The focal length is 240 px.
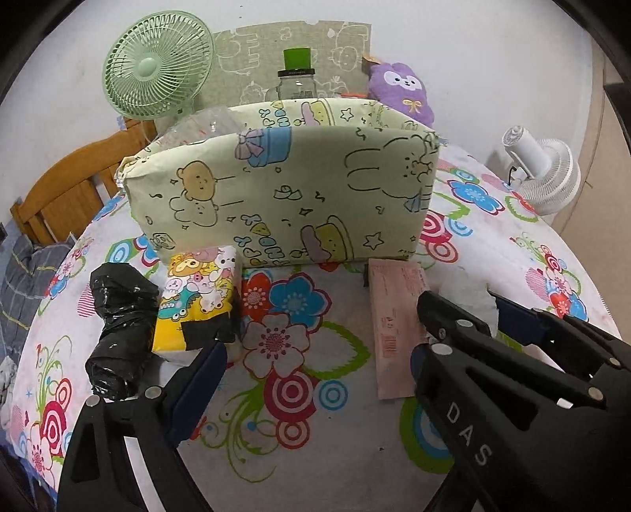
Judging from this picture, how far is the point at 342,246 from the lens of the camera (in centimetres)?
15.6

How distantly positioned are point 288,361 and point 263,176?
99 millimetres

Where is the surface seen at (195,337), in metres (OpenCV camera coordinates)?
(-0.062, 0.032, 0.110)

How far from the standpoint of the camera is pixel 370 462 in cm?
8.8

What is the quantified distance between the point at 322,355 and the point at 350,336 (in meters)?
0.020

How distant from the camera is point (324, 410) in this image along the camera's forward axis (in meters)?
0.108

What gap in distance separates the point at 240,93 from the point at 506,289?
0.627m

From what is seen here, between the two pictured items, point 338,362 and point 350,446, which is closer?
point 350,446

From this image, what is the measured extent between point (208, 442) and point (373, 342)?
0.107 m

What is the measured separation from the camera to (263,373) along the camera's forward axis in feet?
0.400

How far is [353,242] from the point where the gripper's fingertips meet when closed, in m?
0.065

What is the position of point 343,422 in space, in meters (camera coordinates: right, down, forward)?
(0.013, 0.072, 0.103)

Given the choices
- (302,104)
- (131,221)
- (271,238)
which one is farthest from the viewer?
(131,221)

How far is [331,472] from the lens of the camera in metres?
0.086

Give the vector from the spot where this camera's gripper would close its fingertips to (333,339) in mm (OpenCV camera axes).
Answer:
(9, 2, 5)

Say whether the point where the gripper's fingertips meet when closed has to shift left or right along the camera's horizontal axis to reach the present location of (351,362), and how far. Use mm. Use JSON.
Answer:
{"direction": "right", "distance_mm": 18}

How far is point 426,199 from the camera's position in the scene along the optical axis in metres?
0.133

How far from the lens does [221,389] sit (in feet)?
0.376

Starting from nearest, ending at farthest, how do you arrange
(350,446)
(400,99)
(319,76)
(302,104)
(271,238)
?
(350,446) → (271,238) → (302,104) → (400,99) → (319,76)

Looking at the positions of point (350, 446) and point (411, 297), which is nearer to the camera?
point (350, 446)

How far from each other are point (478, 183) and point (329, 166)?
296mm

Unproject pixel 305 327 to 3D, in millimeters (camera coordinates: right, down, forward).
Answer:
(-8, 31, 141)

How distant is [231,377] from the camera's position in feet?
0.393

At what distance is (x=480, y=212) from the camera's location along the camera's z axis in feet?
0.735

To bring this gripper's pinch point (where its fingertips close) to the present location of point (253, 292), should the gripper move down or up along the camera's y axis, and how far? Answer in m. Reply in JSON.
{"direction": "up", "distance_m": 0.023}

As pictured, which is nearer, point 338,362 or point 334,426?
point 334,426

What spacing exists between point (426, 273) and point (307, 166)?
11.3 centimetres
